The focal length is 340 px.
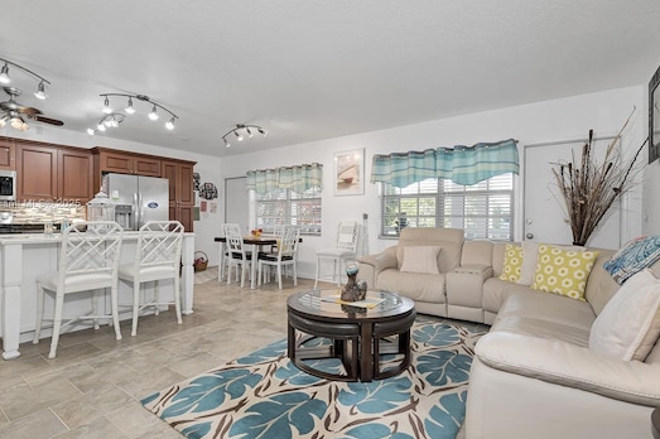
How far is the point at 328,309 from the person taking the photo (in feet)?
7.91

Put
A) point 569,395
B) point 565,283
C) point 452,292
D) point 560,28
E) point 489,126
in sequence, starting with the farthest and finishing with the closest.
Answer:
point 489,126 → point 452,292 → point 565,283 → point 560,28 → point 569,395

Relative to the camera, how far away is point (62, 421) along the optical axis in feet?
6.12

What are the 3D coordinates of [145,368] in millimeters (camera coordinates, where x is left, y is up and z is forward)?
(1330, -1071, 2507)

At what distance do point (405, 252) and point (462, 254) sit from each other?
2.17 feet

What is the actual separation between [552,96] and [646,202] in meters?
1.45

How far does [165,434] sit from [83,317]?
6.16ft

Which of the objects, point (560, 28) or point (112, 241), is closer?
point (560, 28)

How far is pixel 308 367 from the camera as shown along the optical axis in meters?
2.46

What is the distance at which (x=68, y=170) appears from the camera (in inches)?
205

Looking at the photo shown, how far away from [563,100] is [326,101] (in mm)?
2745

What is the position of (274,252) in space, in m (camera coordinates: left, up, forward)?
(0.92, -0.54, 5.70)

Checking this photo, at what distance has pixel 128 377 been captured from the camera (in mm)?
2369

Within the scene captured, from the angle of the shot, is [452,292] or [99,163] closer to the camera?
[452,292]

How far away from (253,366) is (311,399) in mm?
622

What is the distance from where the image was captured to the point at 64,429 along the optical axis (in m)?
1.80

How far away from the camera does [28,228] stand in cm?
477

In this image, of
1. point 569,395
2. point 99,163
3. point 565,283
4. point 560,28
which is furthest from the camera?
point 99,163

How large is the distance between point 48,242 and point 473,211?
4715 mm

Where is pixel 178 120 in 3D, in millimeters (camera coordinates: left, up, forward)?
(2176, 1430, 4835)

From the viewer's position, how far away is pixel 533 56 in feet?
9.65

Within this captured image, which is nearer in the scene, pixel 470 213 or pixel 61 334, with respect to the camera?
pixel 61 334

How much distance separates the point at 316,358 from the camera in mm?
2635
